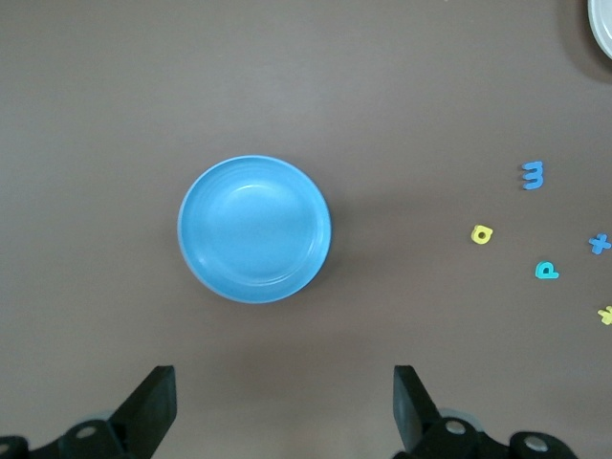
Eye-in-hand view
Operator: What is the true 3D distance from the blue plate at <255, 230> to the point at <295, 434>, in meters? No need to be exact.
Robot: 0.34 m
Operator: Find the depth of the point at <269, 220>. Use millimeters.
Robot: 498 mm.
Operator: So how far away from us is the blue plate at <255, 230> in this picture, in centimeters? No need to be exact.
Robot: It's about 50 cm away.
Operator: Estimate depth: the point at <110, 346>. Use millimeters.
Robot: Estimated at 533 mm.
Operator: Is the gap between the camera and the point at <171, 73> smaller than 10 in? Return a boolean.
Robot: False
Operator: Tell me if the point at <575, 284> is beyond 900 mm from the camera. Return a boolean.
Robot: False
